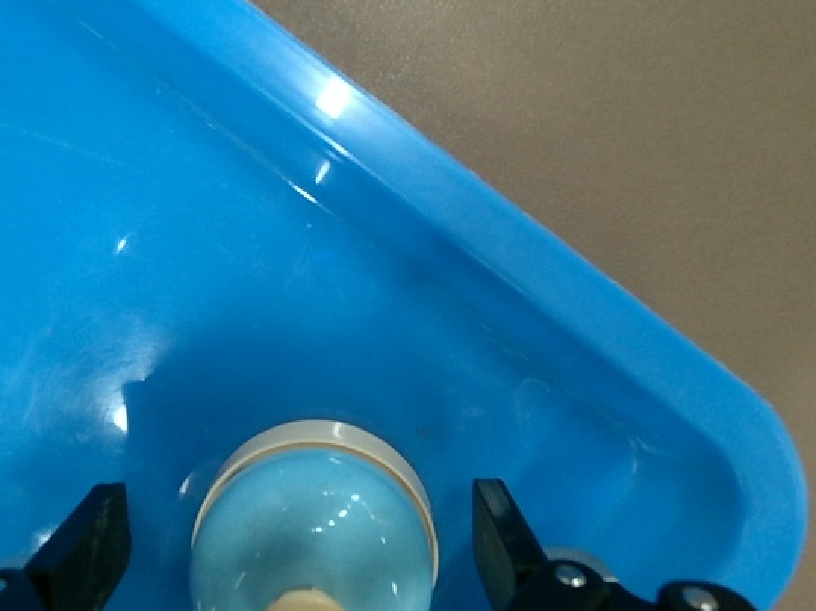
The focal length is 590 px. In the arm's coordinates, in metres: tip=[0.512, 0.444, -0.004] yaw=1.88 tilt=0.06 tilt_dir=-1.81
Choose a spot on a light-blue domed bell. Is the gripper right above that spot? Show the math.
Light-blue domed bell: at (311, 537)
Going straight down, the gripper lands at: (299, 492)
Offset right in the picture ≈ 0.007 m
Offset up in the picture ≈ 0.004 m
Picture right, in the arm's axes = (cos(yaw), sin(yaw)) = (cos(1.88), sin(1.88)) = (-0.304, 0.953)
Picture up, in the arm's axes = (-sin(yaw), cos(yaw)) = (-0.953, -0.304)
Move = offset right * picture right + offset up * picture up = 0.007 * (-0.304, 0.953) + 0.004 * (-0.953, -0.304) = (-0.006, 0.005) m
Goal = tip + move = (0.512, 0.444) + (-0.006, 0.005) = (0.506, 0.449) m
Distance to move = sqrt((-0.006)^2 + 0.005^2) = 0.008 m
Lined up (within 0.02 m)? 0.008 < 0.02, so yes
